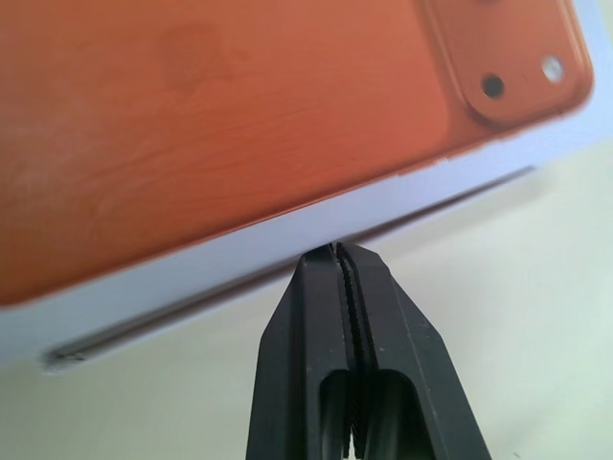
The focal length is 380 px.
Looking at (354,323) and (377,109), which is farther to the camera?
(377,109)

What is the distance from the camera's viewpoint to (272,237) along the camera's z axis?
0.09 meters

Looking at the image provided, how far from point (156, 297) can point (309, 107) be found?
0.187 ft

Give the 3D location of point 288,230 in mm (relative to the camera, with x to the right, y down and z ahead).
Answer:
(-3, 0, 88)

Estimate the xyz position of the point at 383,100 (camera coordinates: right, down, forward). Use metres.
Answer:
(0.021, -0.033, 0.096)

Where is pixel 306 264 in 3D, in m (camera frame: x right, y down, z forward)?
(0.001, 0.007, 0.078)

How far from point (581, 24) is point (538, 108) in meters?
0.03

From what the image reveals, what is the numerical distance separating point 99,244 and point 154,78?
0.127 feet

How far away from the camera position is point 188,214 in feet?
0.28

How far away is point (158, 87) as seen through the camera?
84 mm

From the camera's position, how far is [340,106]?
0.09 m

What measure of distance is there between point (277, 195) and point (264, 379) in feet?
0.14

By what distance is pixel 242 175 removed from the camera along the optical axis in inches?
3.44

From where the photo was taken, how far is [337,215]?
91 mm

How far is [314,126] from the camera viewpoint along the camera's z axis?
0.299 ft

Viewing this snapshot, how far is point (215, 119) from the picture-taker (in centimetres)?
8.6

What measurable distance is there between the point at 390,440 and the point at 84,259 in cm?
6.9

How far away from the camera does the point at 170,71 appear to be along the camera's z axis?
3.30 inches
